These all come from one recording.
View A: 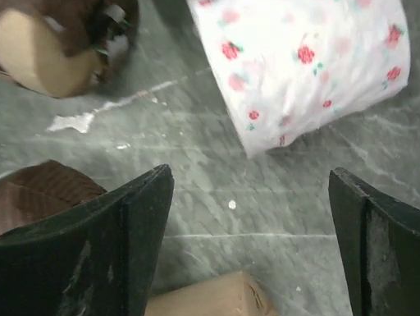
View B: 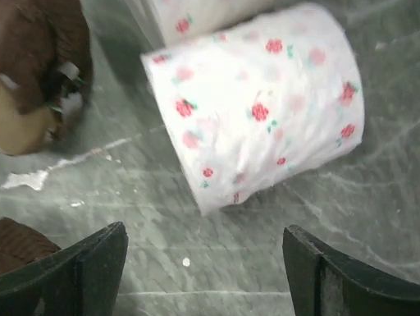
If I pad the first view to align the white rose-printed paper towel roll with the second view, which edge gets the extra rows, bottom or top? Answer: top
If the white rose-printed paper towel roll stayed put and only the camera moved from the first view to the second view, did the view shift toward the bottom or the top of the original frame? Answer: the top
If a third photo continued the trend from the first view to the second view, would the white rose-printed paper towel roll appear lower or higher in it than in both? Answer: lower
